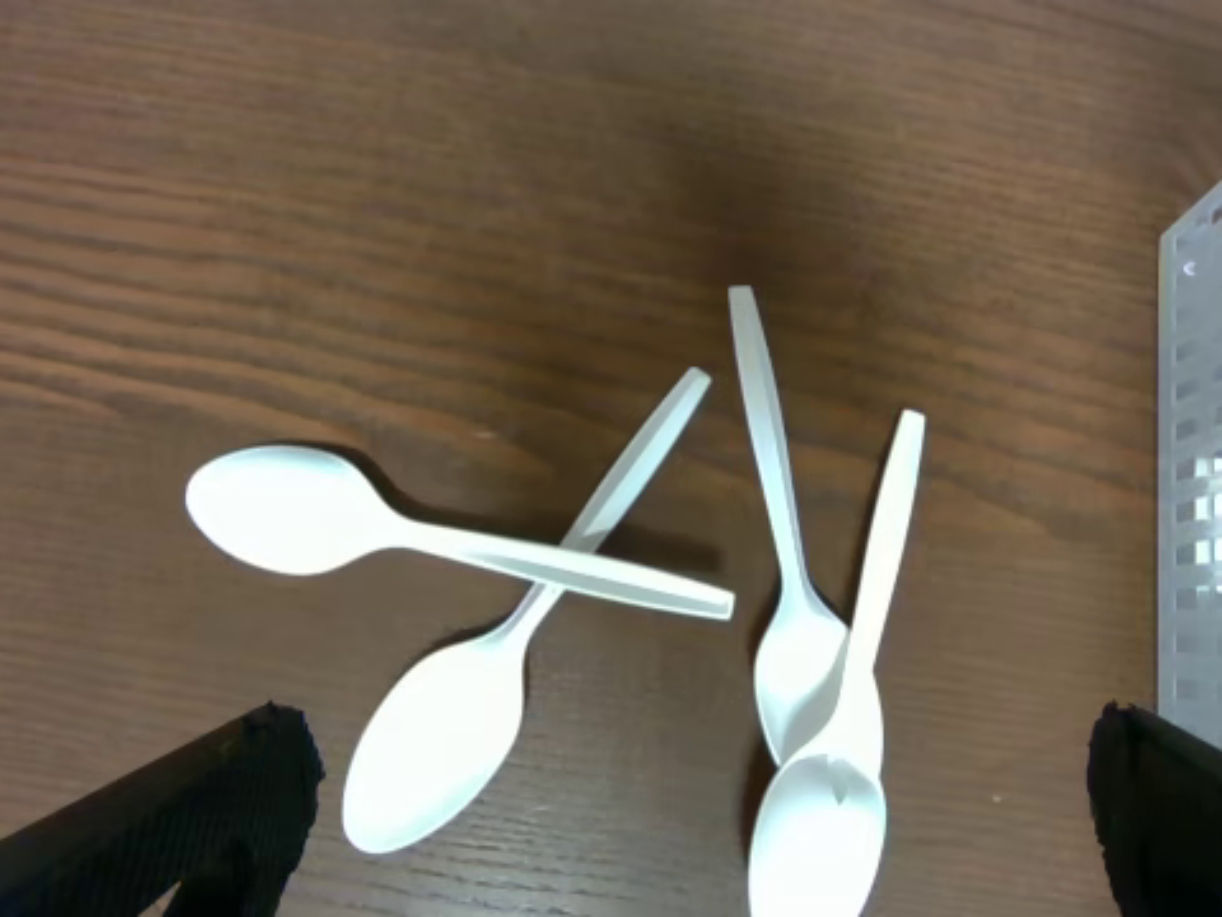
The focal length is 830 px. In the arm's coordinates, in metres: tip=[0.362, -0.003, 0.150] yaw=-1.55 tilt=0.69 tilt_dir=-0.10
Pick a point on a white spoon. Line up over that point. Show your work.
White spoon: at (441, 729)
Where the gripper would land: (637, 689)
Gap right in the picture ≈ -0.055 m
Gap up in the picture ≈ -0.011 m
Picture right, in the arm's axes = (cos(yaw), sin(yaw)) = (cos(-1.55), sin(-1.55)) = (0.021, -1.000)
Picture up, in the arm's axes = (-sin(yaw), cos(yaw)) = (1.000, 0.021)
Move = gap right × picture right + gap up × picture up = -0.055 × (0.021, -1.000) + (-0.011) × (1.000, 0.021) = (-0.012, 0.055) m
Target = tip + move = (0.362, -0.003) + (-0.012, 0.055) = (0.350, 0.052) m
Distance to move = √((-0.012)² + 0.055²) = 0.056 m
Lined up before moving (within 0.02 m)? 0.056 ≥ 0.02, so no
